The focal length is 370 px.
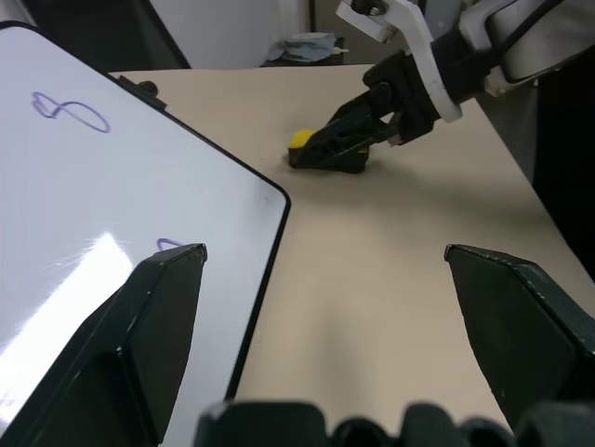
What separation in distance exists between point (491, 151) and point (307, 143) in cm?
18.8

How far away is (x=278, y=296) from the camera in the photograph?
22.4 cm

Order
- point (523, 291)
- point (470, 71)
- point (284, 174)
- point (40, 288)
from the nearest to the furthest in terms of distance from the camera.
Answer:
1. point (523, 291)
2. point (40, 288)
3. point (470, 71)
4. point (284, 174)

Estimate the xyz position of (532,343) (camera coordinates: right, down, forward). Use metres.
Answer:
(0.044, 0.021, 0.067)

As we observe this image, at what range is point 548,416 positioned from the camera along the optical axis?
0.052 meters

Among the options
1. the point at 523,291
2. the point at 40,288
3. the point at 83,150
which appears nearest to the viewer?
the point at 523,291

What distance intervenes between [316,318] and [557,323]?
15.6cm

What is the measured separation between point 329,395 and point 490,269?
12.5cm

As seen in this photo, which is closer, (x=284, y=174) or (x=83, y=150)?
(x=83, y=150)

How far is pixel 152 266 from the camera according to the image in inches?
2.99

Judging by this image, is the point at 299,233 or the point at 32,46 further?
the point at 299,233

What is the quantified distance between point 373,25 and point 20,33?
21.3cm

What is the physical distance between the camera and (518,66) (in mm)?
223

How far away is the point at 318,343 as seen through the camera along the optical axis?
197mm

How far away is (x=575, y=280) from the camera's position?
0.772ft

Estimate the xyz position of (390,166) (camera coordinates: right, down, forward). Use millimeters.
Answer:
(87, -57, 333)

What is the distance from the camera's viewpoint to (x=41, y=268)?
0.136m

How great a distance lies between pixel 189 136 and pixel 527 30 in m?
0.218

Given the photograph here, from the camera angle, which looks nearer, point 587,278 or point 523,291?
point 523,291

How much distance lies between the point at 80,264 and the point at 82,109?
9.5cm

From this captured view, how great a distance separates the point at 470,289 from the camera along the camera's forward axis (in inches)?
3.54

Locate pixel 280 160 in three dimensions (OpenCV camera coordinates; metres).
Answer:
(-0.015, -0.064, 0.344)

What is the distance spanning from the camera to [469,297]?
0.091m
